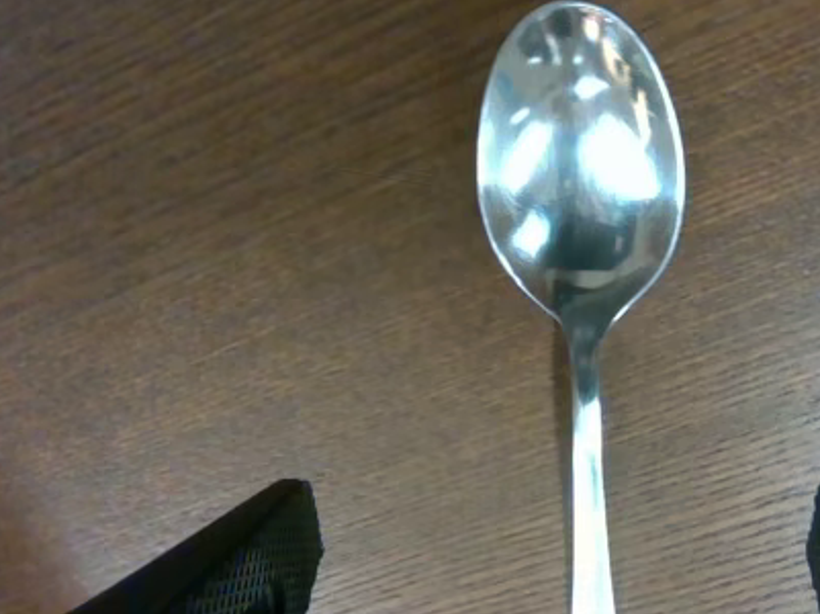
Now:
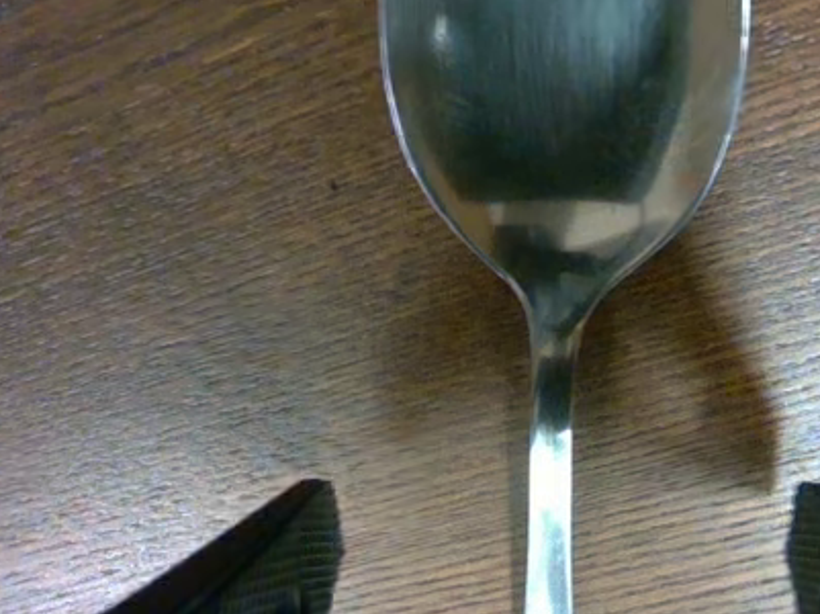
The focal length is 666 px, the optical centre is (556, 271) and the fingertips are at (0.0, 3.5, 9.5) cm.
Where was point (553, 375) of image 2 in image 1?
[584, 374]
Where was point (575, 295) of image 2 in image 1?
[597, 319]
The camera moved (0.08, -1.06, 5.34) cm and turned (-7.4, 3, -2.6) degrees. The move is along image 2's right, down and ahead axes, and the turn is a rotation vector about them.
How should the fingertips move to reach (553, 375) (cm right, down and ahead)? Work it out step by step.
Match in image 1: (584, 374)
Lens distortion: small
Corrected for the turn = (584, 374) rotated by (7.4, -3, 2.6) degrees = (546, 288)
Shift in y = 288 − 375 = -87 px
Pixels from centre = 288 − 271 = 17 px
Depth = (focal length × move down − pixels from centre × move ahead) ÷ shift = (666 × (-1.06) − 17 × 5.34) ÷ (-87) = (-705.96 − 90.78) ÷ (-87) = -796.74 ÷ (-87) = 9.2 cm
Right of the camera = (x − centre x) × depth ÷ focal length = (553 − 556) × 9.2 ÷ 666 = 0.0 cm
Down from the camera = (y − centre y) × depth ÷ focal length = (375 − 271) × 9.2 ÷ 666 = 1.4 cm
From the fingertips = (right, down, depth) − fingertips = (0.0, 1.4, 9.2) − (0.0, 3.5, 9.5) = (0.0, -2.1, -0.3) cm
Between the fingers? no
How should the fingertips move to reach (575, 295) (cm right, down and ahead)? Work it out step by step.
Match in image 1: (597, 319)
Lens distortion: small
Corrected for the turn = (597, 319) rotated by (7.4, -3, 2.6) degrees = (562, 234)
Shift in y = 234 − 295 = -61 px
Pixels from centre = 234 − 271 = -37 px
Depth = (focal length × move down − pixels from centre × move ahead) ÷ shift = (666 × (-1.06) − (-37) × 5.34) ÷ (-61) = (-705.96 − (-197.58)) ÷ (-61) = -508.38 ÷ (-61) = 8.3 cm
Right of the camera = (x − centre x) × depth ÷ focal length = (575 − 556) × 8.3 ÷ 666 = 0.2 cm
Down from the camera = (y − centre y) × depth ÷ focal length = (295 − 271) × 8.3 ÷ 666 = 0.3 cm
From the fingertips = (right, down, depth) − fingertips = (0.2, 0.3, 8.3) − (0.0, 3.5, 9.5) = (0.2, -3.2, -1.2) cm
Between the fingers? no
